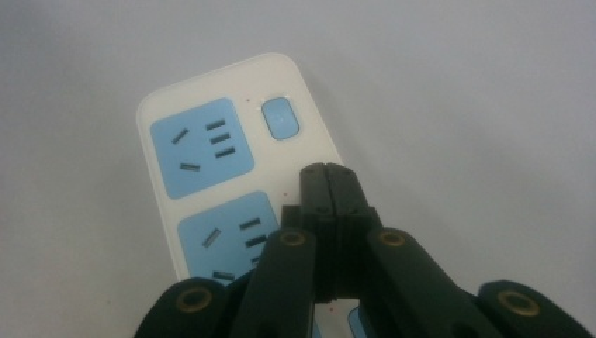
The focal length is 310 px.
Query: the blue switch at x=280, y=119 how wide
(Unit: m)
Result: 0.011 metres
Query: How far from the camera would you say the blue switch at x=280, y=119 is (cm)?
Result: 12.3 centimetres
